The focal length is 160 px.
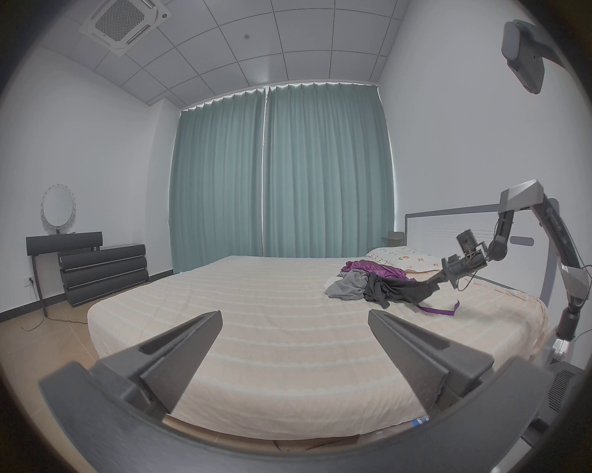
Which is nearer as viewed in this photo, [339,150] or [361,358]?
[361,358]

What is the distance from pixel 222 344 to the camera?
371 millimetres

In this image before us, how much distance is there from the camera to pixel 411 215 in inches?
55.89

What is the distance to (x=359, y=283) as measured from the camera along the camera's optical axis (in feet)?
2.21

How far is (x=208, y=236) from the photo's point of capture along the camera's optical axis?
209.2 centimetres

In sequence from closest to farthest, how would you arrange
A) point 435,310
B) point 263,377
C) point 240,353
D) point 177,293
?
1. point 263,377
2. point 240,353
3. point 435,310
4. point 177,293

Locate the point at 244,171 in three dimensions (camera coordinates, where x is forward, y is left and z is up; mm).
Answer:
(1965, 678, 856)

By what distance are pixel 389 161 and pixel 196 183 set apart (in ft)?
8.90

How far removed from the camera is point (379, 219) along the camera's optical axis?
6.152ft

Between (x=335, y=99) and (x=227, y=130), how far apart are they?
162.6cm

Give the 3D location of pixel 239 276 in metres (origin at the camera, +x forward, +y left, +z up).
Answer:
(1.014, 0.377, -0.263)

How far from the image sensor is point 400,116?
4.488 ft

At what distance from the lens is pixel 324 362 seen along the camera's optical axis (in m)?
0.32

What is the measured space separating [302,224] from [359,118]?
65.82 inches

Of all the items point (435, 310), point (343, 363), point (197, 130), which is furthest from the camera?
point (197, 130)

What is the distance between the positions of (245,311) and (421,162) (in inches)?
71.20

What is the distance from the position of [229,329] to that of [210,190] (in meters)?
2.12

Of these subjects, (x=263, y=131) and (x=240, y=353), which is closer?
(x=240, y=353)

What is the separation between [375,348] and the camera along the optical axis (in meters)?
0.35

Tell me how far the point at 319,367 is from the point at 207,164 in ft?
8.48

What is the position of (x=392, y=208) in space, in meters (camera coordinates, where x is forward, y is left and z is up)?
(1.828, -1.231, 0.362)

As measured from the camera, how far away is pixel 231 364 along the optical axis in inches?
11.97

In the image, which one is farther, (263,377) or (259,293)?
(259,293)
